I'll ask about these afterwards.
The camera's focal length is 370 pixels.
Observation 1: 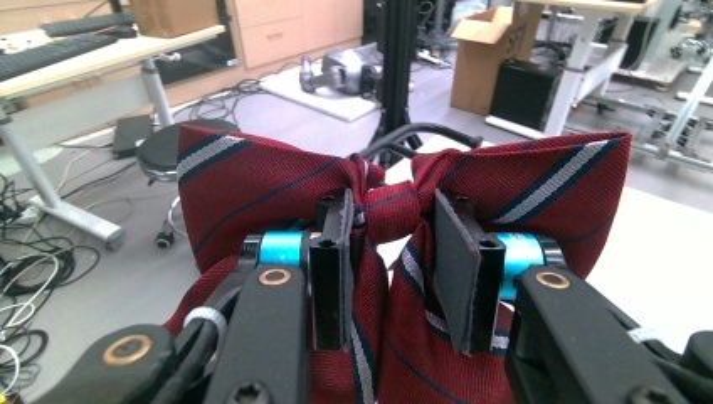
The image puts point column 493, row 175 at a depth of 0.09m.
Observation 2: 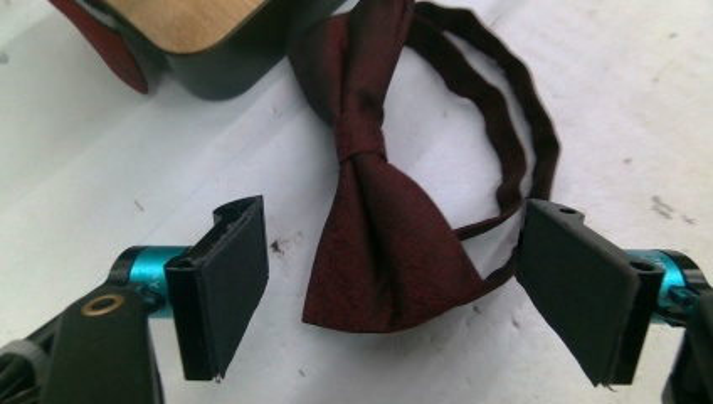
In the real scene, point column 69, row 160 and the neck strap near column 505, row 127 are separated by 0.17m, point to point.
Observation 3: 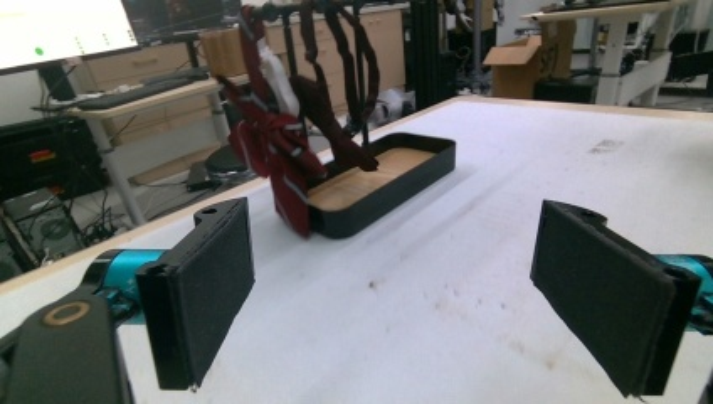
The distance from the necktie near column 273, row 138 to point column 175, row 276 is 0.24m.
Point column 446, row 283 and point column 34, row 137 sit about 2.71m from each other.
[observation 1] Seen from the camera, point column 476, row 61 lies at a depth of 2.08m.
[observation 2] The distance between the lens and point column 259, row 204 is 0.10m.
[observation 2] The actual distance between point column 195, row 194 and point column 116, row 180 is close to 0.03m.
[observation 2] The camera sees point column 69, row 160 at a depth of 0.14m.
